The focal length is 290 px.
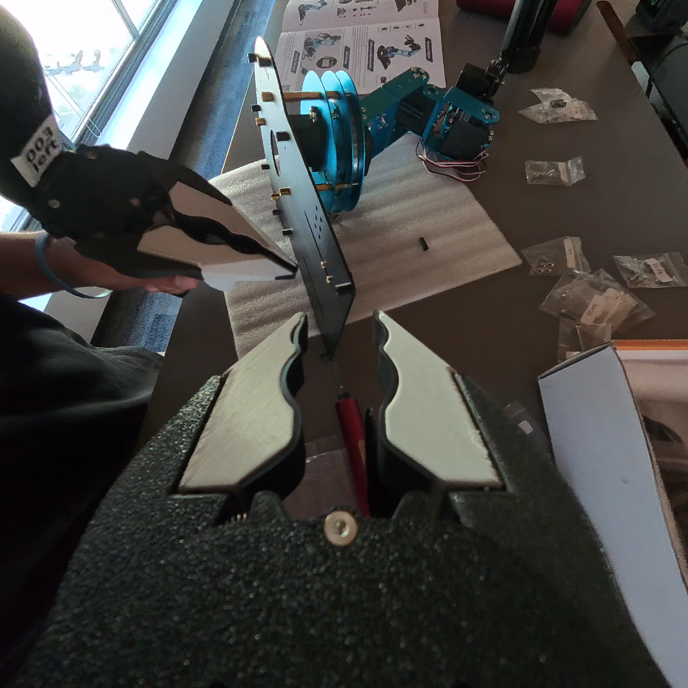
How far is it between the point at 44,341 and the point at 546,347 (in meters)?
0.452

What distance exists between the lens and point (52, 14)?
64.48 inches

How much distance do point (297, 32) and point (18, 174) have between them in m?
0.611

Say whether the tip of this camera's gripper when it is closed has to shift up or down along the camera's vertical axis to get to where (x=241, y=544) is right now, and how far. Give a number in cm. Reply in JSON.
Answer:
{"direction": "down", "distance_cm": 4.9}

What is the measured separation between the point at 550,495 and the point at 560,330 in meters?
0.272

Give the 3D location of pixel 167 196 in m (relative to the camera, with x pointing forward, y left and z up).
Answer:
(0.207, 0.127, 0.105)

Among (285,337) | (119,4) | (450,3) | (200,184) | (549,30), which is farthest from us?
(119,4)

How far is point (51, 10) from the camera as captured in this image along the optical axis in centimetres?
163.7

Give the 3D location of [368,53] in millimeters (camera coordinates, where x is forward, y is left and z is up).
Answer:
(487, -42, 490)

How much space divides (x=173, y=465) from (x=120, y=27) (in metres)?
3.353

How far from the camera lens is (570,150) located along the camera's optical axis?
1.190 ft

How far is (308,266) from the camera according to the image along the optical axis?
27.2cm

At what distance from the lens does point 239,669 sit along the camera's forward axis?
38 mm

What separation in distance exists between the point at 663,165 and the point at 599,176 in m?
0.074

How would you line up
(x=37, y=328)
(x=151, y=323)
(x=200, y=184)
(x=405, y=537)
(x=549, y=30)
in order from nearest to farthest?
(x=405, y=537) < (x=200, y=184) < (x=37, y=328) < (x=549, y=30) < (x=151, y=323)

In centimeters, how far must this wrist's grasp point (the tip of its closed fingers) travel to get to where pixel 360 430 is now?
12.6

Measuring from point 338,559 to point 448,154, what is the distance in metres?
0.432

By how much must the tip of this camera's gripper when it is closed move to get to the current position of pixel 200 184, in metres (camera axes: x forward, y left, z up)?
(0.060, 0.105, 0.102)

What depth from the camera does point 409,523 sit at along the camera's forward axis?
0.052m

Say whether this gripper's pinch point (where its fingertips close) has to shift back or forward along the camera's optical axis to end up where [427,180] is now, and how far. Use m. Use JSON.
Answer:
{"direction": "forward", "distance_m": 0.207}

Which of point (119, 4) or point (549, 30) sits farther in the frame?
point (119, 4)

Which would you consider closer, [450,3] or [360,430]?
[360,430]

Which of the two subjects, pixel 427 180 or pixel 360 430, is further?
pixel 427 180

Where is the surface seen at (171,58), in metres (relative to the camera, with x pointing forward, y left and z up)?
(2.067, 1.238, 2.041)

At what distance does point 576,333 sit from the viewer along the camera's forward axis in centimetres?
27.1

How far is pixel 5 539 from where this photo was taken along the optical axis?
0.548 ft

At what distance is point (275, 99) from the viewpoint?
233 mm
